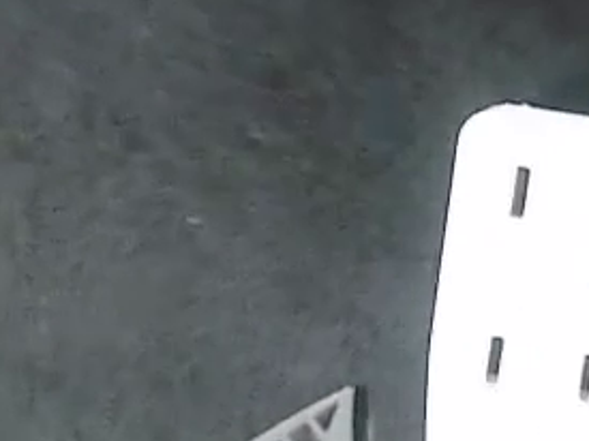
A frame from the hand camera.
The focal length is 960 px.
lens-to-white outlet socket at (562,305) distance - 12.4 cm.
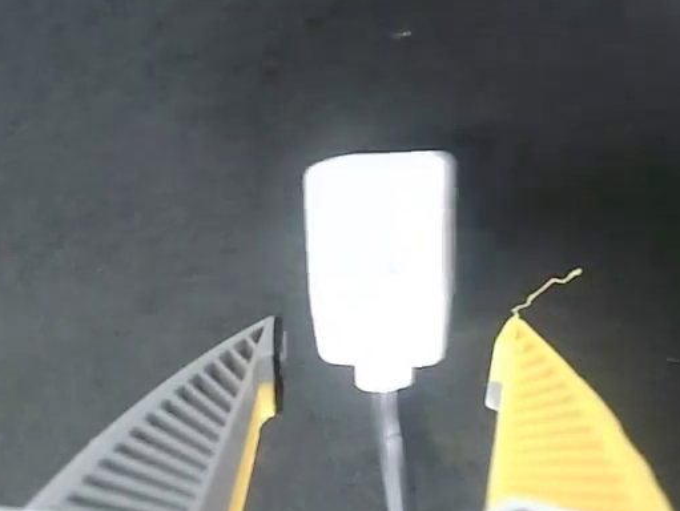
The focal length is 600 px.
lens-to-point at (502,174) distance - 16.3 cm.
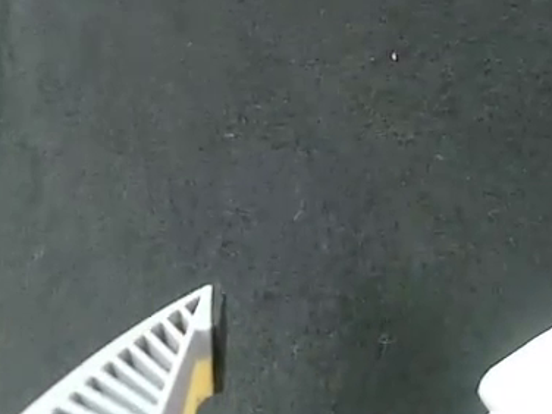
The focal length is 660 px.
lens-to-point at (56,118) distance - 29.3 cm.
